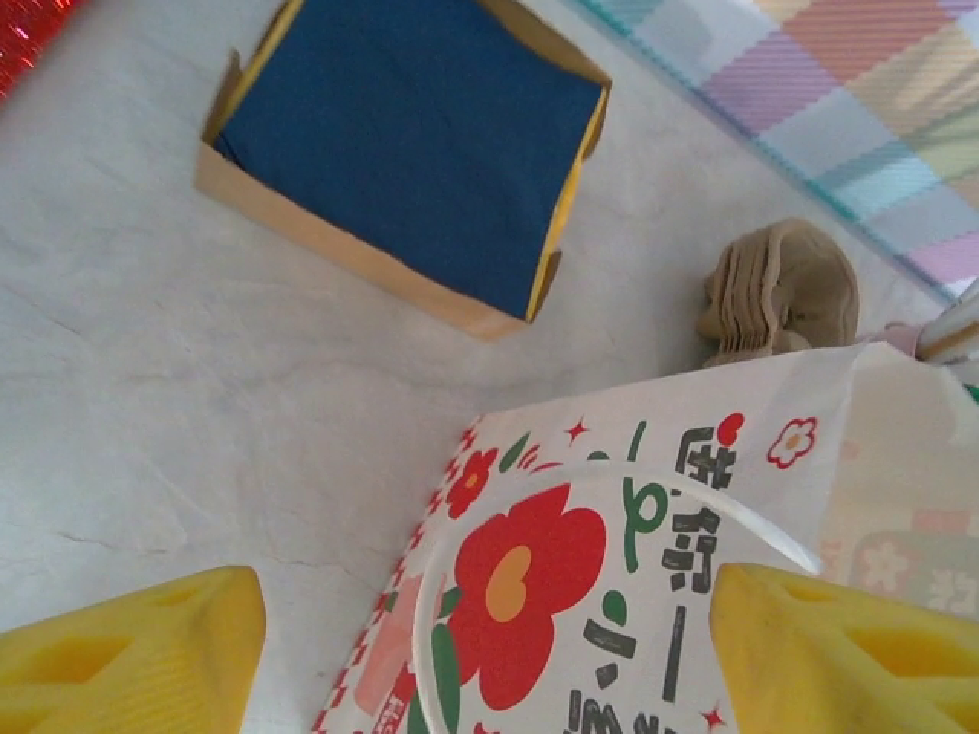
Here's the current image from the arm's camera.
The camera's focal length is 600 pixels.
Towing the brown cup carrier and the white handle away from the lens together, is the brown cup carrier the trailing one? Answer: no
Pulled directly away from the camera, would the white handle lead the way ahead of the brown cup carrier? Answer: no
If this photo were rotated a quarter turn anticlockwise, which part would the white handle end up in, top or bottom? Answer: top
